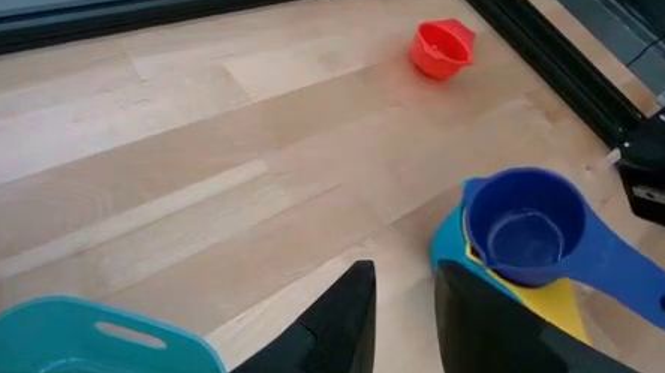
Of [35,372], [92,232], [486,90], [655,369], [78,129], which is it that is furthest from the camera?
[486,90]

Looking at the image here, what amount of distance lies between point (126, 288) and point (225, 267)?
0.193 feet

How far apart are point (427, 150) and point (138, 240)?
249 mm

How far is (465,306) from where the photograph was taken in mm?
81

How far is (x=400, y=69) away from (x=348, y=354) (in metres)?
0.44

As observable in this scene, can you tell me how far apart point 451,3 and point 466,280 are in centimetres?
55.4

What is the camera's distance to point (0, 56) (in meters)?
0.35

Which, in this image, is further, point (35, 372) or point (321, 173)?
point (321, 173)

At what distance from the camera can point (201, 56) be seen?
16.08 inches

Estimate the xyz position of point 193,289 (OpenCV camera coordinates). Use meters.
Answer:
(-0.085, 0.064, 0.303)

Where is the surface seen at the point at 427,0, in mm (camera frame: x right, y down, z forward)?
(112, -217, 564)

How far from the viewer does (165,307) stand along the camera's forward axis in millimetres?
292

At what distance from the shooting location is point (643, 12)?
8.200 ft

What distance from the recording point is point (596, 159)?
1.653 ft

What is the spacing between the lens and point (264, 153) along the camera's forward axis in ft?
1.23

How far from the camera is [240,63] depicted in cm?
41.8

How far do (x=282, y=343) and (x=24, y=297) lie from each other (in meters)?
0.27

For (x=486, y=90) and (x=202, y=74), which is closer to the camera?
(x=202, y=74)

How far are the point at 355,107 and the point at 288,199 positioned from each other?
12.1 centimetres

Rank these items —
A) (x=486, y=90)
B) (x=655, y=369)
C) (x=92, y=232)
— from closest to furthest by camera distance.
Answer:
(x=92, y=232), (x=655, y=369), (x=486, y=90)

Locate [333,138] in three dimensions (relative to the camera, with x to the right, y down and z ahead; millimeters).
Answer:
(1, -39, 403)

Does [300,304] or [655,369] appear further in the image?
[655,369]

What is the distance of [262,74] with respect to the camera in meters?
0.42
